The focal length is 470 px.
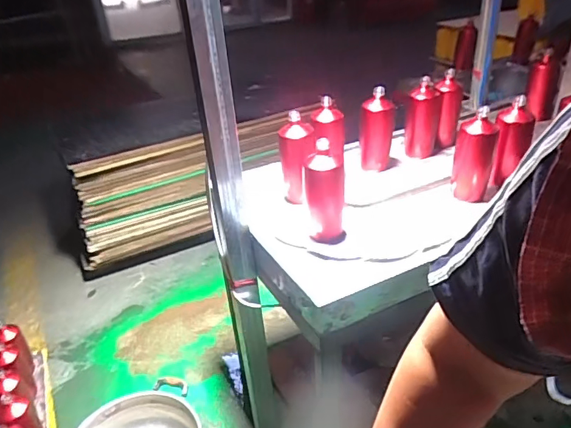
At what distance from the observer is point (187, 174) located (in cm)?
189.7

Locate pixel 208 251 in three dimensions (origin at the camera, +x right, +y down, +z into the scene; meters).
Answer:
(-0.330, 0.162, 2.023)

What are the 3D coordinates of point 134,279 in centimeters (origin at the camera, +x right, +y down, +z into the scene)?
(-62.0, 27.0, 193.2)

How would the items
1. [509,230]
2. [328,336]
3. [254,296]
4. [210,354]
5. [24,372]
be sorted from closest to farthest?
[509,230]
[328,336]
[254,296]
[24,372]
[210,354]

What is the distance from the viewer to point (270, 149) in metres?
2.060

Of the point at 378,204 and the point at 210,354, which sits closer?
the point at 378,204

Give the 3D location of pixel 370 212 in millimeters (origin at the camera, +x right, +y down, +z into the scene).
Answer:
(186, -3, 1051)

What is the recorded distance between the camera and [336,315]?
0.811 m

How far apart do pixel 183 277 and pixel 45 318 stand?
53.4 centimetres

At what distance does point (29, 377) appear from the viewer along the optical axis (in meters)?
1.339

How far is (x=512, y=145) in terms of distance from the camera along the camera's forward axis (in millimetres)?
1021

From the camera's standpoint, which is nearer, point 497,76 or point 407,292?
point 407,292

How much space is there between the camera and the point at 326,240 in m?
0.945

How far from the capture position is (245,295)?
1.041m

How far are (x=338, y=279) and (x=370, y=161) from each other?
42.2 centimetres

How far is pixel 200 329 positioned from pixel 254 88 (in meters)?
1.098

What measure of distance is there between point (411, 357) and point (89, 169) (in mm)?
1560

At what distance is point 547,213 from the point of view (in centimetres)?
19.9

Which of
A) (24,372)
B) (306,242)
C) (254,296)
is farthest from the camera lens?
(24,372)

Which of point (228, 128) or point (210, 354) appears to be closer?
point (228, 128)

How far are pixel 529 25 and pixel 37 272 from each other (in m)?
2.274

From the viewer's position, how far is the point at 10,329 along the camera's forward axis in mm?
1354

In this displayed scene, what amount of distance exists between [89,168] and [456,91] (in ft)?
4.098
